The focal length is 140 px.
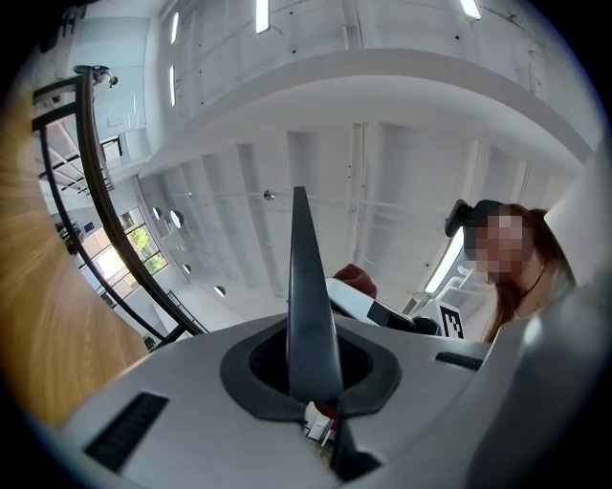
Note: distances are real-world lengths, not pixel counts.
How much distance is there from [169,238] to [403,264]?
27.823 ft

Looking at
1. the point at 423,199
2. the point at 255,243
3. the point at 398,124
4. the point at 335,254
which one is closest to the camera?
the point at 398,124

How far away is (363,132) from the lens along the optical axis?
1.726 m

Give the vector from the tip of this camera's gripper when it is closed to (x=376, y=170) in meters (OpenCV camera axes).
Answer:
(1.093, -1.163, 1.855)

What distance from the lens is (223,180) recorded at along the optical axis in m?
3.694

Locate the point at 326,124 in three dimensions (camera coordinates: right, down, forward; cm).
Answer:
(35.5, -190.7, 195.0)

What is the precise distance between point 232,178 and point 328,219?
2815 millimetres

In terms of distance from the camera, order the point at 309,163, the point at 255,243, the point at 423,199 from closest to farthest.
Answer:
the point at 423,199, the point at 309,163, the point at 255,243

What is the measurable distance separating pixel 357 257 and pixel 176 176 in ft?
22.041

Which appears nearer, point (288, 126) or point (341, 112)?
point (341, 112)

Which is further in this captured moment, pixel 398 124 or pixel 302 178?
pixel 302 178

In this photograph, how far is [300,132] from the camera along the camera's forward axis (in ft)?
7.355

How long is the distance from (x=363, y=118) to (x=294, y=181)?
1.685 m

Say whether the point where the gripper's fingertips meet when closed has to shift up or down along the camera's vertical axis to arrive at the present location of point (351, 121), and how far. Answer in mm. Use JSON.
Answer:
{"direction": "up", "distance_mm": 1824}

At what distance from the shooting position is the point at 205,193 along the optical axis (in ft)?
13.320

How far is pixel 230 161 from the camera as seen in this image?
3.261 metres

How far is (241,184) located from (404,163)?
11.882 feet

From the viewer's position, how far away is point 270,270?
4.992m

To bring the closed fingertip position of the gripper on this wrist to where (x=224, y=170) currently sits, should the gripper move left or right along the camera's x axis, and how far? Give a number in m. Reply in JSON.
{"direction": "left", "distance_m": 2.244}

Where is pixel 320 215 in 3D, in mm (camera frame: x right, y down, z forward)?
(336, -564, 2965)

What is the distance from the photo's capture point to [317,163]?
2.437 meters

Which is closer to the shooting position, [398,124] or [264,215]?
[398,124]

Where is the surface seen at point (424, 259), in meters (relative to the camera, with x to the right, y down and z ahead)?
(2.274, 0.322, 2.298)

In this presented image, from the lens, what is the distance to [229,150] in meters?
3.065

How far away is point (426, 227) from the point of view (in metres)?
2.046

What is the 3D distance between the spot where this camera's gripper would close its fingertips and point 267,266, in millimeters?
5000

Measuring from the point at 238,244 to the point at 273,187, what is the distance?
2798 mm
